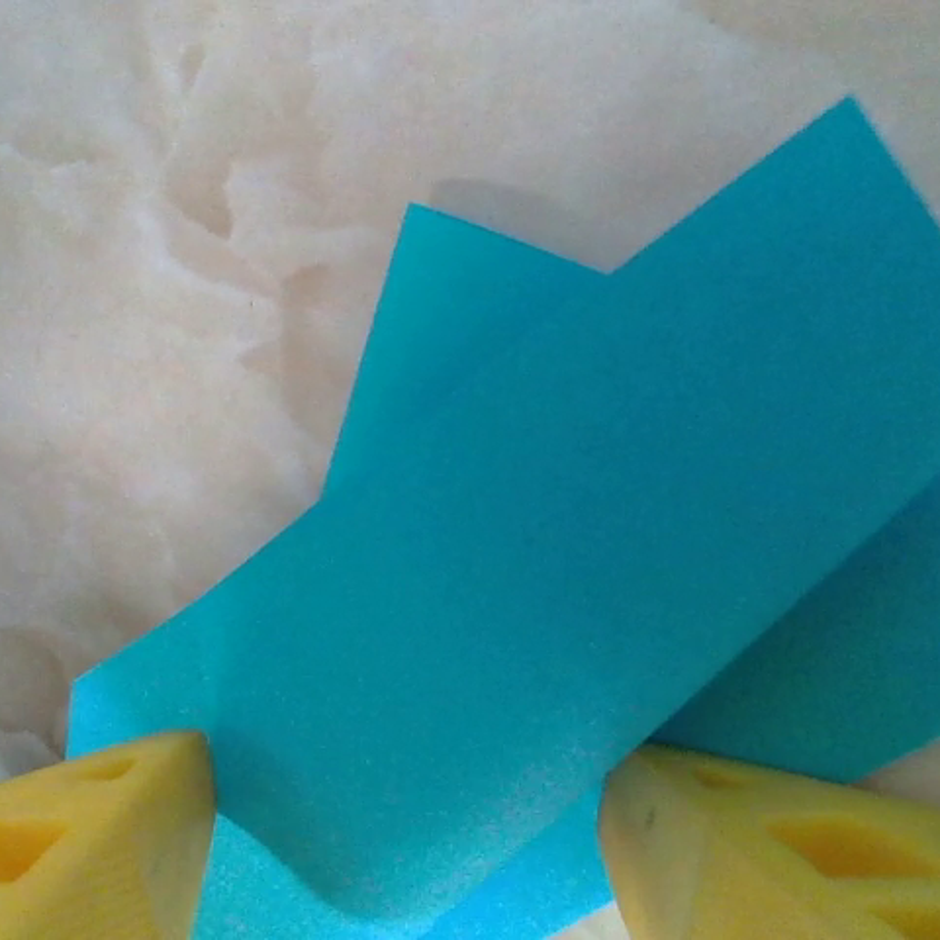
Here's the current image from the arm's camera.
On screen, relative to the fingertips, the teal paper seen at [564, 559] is higher.
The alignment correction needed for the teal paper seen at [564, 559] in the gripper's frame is 1 cm right and 3 cm up.
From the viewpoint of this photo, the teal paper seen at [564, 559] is 8 cm away.
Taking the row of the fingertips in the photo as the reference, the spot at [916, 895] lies below it.
